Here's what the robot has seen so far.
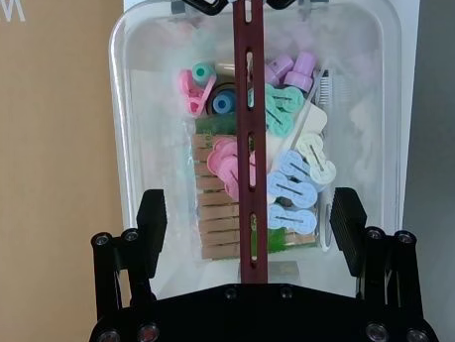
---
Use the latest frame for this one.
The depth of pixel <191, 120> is 40.5 centimetres.
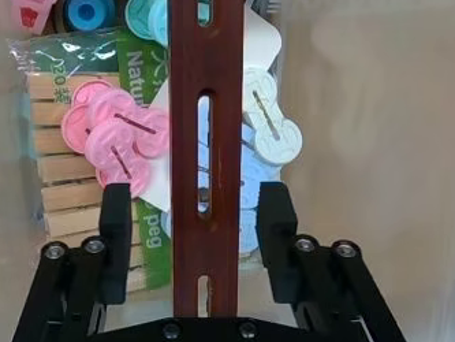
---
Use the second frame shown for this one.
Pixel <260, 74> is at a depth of 28.0 centimetres.
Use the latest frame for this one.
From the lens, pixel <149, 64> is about 26.5 centimetres away.
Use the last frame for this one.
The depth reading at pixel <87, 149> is 25.0 centimetres.
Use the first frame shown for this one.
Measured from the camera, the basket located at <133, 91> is 28.5 centimetres away.
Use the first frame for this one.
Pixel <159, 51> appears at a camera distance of 32.7 centimetres.
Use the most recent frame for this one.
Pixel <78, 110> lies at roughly 25.3 centimetres from the camera.
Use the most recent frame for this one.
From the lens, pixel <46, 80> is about 25.7 centimetres away.
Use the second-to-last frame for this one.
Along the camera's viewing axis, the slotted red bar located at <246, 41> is 22.9 centimetres out.
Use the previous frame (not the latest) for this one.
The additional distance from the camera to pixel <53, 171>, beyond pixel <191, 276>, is 7.6 centimetres.
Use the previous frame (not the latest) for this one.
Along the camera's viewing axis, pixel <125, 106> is 27.6 centimetres out.
